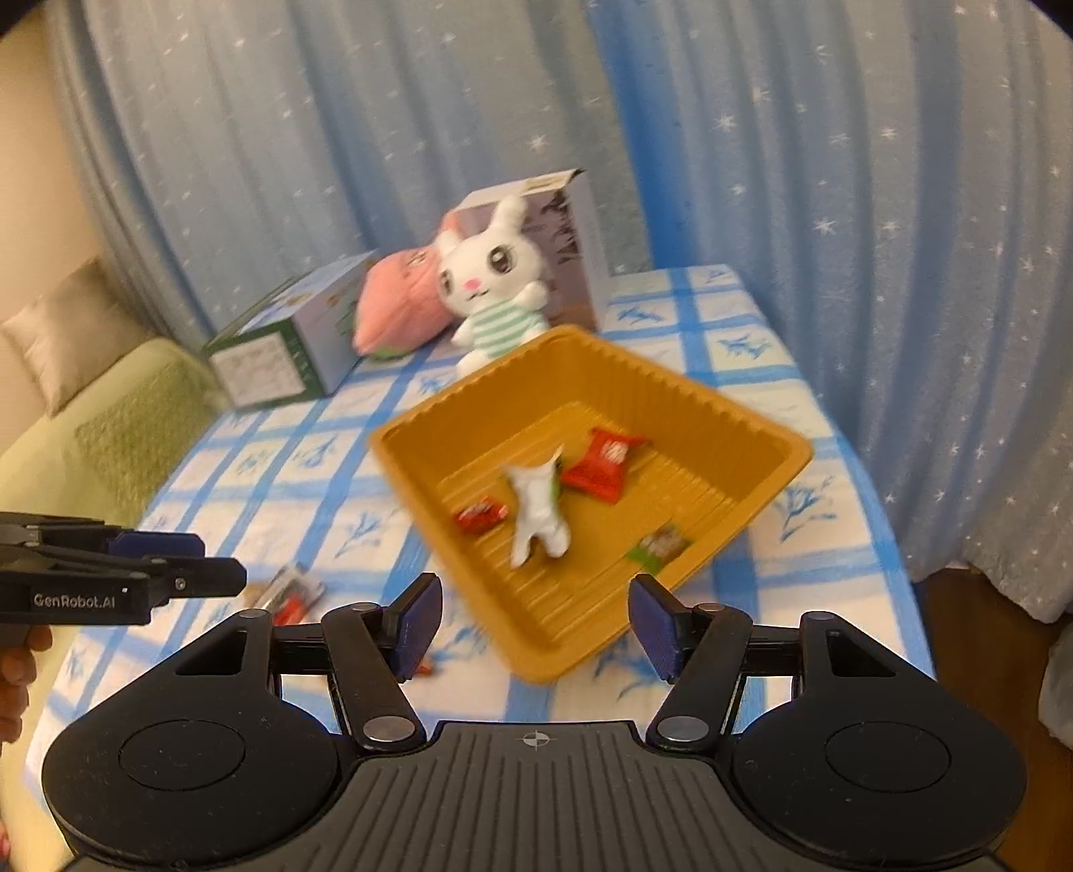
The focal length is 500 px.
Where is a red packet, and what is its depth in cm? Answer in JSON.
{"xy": [597, 473], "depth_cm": 37.3}
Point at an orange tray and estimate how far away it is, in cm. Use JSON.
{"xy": [717, 461], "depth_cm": 33.7}
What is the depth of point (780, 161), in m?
0.51
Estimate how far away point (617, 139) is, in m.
0.59
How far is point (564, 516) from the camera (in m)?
0.37
